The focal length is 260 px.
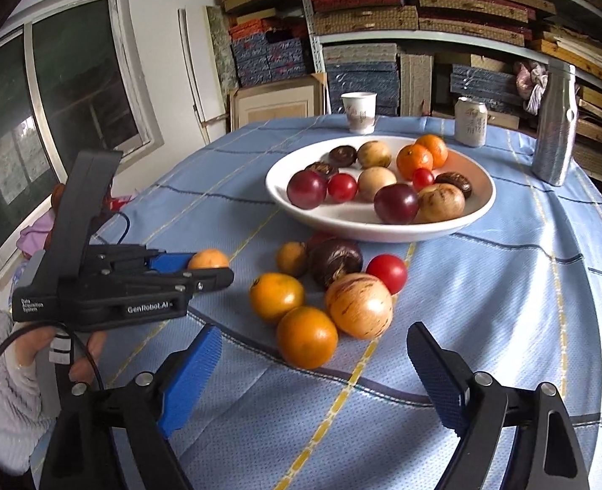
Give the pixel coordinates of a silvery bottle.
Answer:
(555, 124)

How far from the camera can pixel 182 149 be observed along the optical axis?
1.357 meters

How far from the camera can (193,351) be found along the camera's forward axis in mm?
85

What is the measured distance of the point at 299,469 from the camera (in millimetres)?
98

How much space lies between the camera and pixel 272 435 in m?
0.118

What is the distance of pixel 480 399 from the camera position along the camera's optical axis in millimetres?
51

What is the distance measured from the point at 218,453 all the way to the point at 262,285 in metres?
0.114

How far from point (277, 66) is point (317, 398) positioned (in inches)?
67.14

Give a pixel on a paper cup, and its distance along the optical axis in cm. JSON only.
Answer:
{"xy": [359, 112], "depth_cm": 46.8}

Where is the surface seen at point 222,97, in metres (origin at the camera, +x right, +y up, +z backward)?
(-0.531, 0.972, -1.460)

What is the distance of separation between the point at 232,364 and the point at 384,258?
0.130 meters

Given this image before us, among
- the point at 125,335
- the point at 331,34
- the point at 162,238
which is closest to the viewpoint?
the point at 125,335

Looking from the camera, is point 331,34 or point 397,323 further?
point 331,34

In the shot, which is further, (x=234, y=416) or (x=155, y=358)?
(x=155, y=358)

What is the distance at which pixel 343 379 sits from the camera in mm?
140

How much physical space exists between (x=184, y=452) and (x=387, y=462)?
11.9cm

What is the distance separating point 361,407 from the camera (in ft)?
0.408

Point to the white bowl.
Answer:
(280, 187)

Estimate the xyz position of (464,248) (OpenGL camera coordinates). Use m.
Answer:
(0.149, -0.002, -0.204)

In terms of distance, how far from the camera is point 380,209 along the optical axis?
213mm
